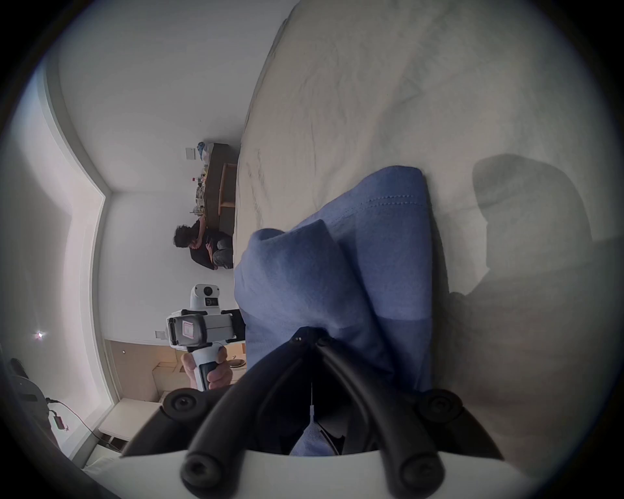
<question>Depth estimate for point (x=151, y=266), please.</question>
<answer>Point (x=151, y=266) sits 169.0 cm from the camera.</answer>
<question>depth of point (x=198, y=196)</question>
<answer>Point (x=198, y=196) appears at a camera distance of 164.6 cm.</answer>
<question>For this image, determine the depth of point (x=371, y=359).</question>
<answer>From where the picture was taken, point (x=371, y=359) is about 7.4 cm away.</answer>
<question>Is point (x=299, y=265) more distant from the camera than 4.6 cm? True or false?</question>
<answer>true</answer>
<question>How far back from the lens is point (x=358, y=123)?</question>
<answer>Point (x=358, y=123) sits 9.8 cm from the camera.</answer>
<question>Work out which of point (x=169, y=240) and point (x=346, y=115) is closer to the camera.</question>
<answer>Between point (x=169, y=240) and point (x=346, y=115), the one closer to the camera is point (x=346, y=115).</answer>
